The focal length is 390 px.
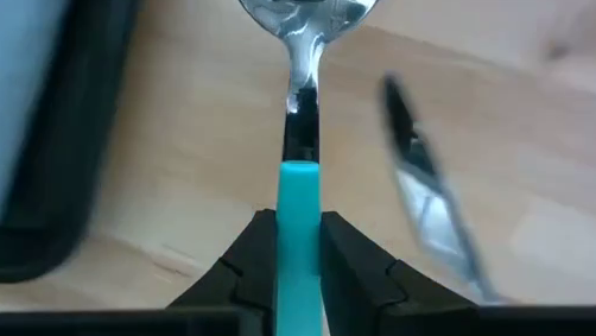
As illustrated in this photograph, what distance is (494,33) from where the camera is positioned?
0.503ft

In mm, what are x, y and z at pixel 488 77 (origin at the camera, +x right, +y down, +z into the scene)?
(75, -36, 158)

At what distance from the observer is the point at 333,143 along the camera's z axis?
17.1 cm

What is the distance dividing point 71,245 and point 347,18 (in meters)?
0.17

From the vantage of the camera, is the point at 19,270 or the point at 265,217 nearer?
the point at 265,217

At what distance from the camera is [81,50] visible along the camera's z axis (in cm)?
16.1

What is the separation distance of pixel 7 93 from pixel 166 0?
87 millimetres

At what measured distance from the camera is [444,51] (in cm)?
15.7

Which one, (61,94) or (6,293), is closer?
(61,94)

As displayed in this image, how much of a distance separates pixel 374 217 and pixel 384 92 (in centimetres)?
5.7

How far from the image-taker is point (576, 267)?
178mm

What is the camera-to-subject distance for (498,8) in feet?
0.50

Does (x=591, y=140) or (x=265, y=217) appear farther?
(x=591, y=140)

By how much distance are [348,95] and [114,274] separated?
0.16 meters

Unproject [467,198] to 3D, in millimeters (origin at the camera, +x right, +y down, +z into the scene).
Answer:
(72, 13, 172)

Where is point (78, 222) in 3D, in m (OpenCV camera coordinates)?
(-0.107, 0.027, 0.179)

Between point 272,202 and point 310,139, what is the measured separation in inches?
3.48

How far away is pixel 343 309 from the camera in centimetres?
8.2

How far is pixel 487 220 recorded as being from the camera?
0.17 m

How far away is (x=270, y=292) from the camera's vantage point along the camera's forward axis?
6.4 centimetres

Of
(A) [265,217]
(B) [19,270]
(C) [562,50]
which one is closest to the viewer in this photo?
(A) [265,217]

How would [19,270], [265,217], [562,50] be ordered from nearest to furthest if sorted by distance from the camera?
[265,217], [562,50], [19,270]

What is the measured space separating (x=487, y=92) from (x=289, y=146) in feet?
0.33
